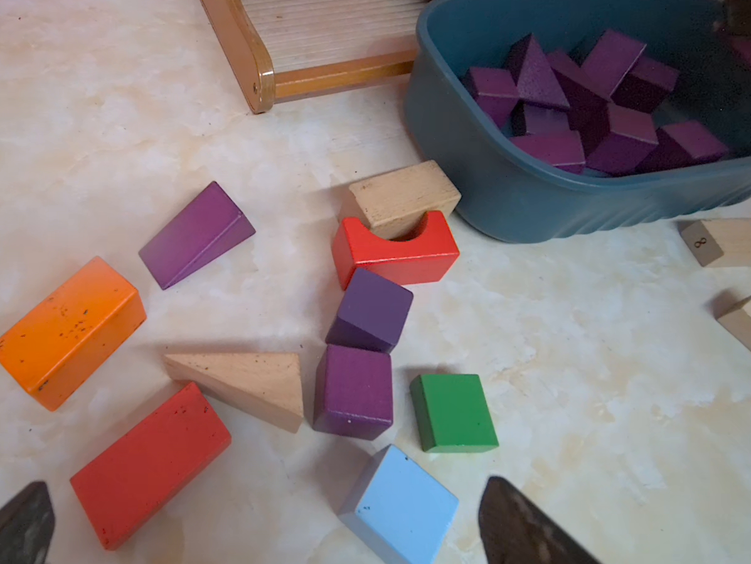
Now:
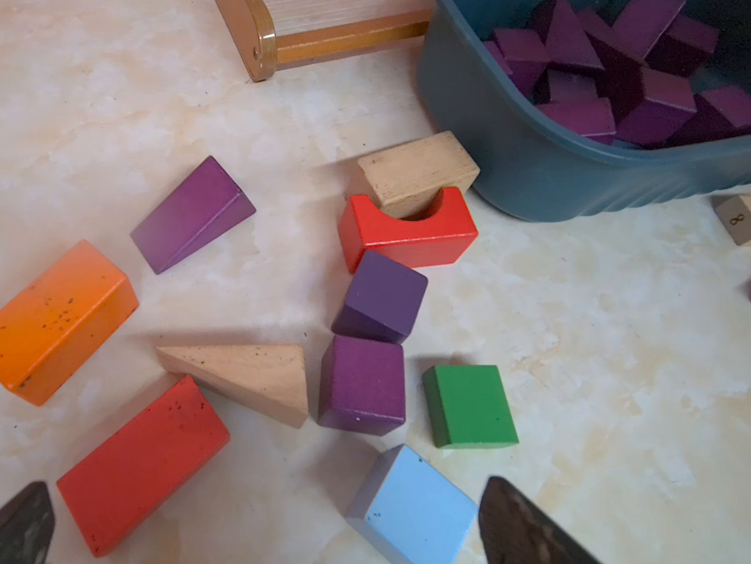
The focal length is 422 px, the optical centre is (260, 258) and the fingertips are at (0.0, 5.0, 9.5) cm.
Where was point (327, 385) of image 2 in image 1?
[321, 392]
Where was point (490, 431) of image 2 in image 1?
[472, 435]
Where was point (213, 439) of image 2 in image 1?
[216, 441]
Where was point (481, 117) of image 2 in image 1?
[462, 148]
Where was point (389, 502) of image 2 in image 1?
[378, 497]
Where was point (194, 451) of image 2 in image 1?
[198, 453]
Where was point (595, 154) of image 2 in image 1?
[562, 182]
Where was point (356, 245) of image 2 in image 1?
[347, 264]
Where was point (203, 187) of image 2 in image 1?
[207, 209]
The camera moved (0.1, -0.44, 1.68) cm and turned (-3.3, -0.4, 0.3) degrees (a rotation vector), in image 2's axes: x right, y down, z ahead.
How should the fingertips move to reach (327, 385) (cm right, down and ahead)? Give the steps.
Same point in image 1: (321, 392)
Lens distortion: small, but non-square pixels can throw off triangulation
Estimated depth ≈ 16.9 cm
Right of the camera ≈ 2.7 cm
Down from the camera ≈ 4.8 cm
Offset = (right, down, depth) - fingertips = (2.7, 4.8, 16.9) - (0.0, 5.0, 9.5) = (2.7, -0.2, 7.4) cm
If I closed now, would that point be between the fingertips? no
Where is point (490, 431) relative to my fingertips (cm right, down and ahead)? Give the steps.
Same point in image 1: (472, 435)
Lens distortion: small
With the camera's turn undone = (472, 435) rotated by (3.3, 0.4, -0.3) degrees = (472, 407)
Parallax in y = 407 - 431 = -24 px
Pixels from centre = 407 - 258 = 149 px
Depth = (focal length × move down - pixels from centre × move ahead) / parallax = (422 × (-0.44) - 149 × 1.68) / (-24) = (-185.68 - 250.32) / (-24) = -436 / (-24) = 18.2 cm
Right of the camera ≈ 9.9 cm
Down from the camera ≈ 7.0 cm
Offset = (right, down, depth) - fingertips = (9.9, 7.0, 18.2) - (0.0, 5.0, 9.5) = (9.9, 2.0, 8.7) cm
If I closed now, would that point be between the fingertips? no
